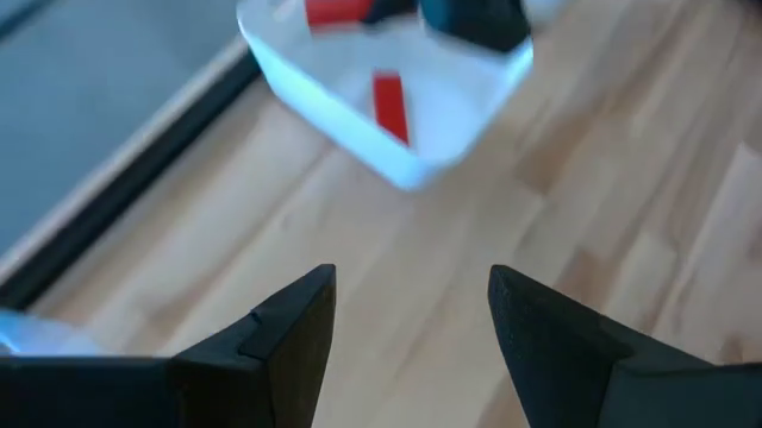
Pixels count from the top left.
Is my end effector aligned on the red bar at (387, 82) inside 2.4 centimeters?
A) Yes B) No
B
